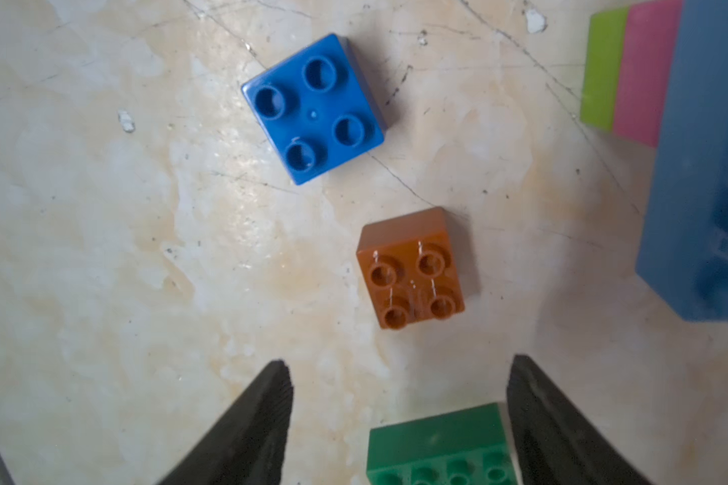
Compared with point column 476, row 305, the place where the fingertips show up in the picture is lower.
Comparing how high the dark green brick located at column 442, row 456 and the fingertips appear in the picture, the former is lower.
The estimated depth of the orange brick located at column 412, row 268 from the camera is 5 inches.
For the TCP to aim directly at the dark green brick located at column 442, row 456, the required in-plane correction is 1 inch to the right and 3 inches down.
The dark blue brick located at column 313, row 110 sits 3 inches from the gripper's fingertips.
